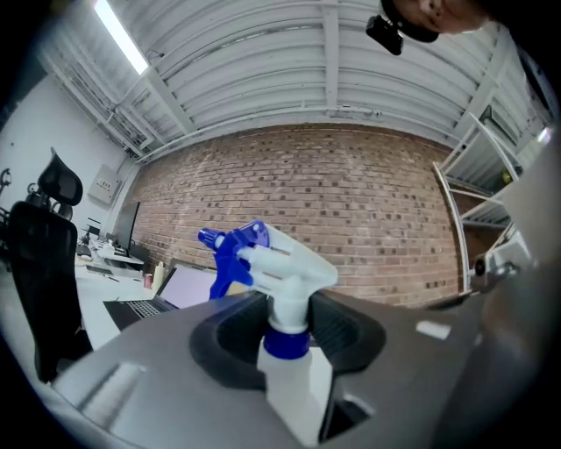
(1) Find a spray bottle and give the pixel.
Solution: column 283, row 268
